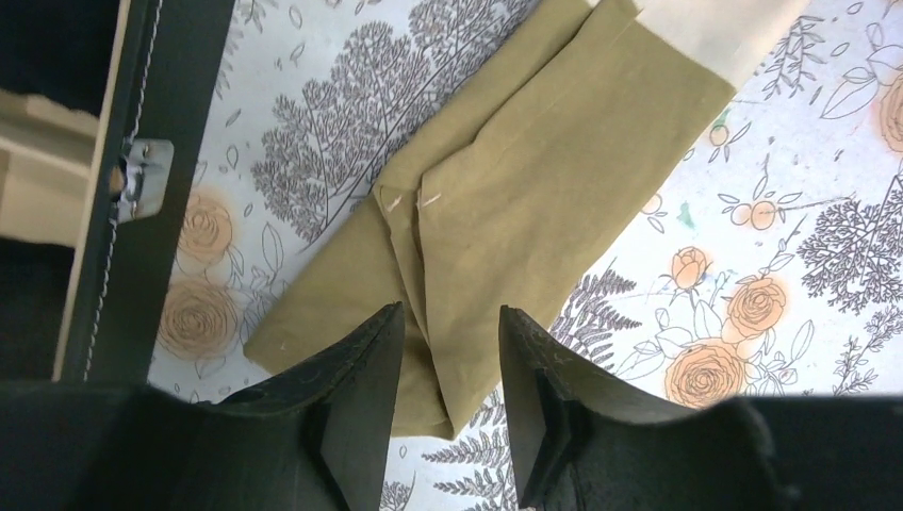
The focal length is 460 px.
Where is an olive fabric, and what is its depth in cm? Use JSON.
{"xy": [535, 165], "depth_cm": 18.7}
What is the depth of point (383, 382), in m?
0.12
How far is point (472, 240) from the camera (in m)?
0.19
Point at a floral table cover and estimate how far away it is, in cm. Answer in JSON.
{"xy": [738, 297], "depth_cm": 20.8}
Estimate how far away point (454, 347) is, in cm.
19.4
